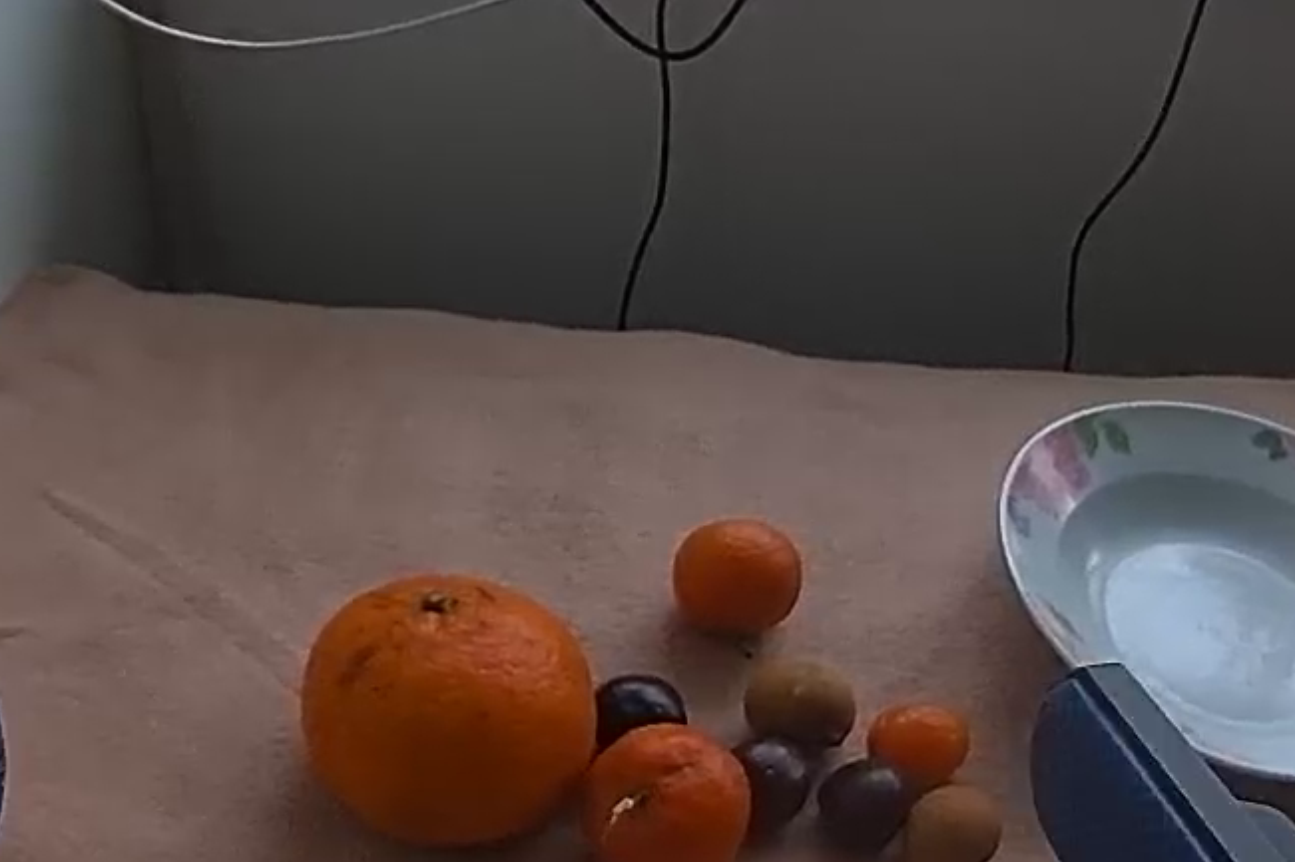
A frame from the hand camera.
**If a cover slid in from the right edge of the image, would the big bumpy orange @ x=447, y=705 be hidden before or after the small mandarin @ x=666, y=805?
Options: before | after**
after

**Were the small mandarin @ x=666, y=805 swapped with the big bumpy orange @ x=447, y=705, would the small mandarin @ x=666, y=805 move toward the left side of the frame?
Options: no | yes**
yes

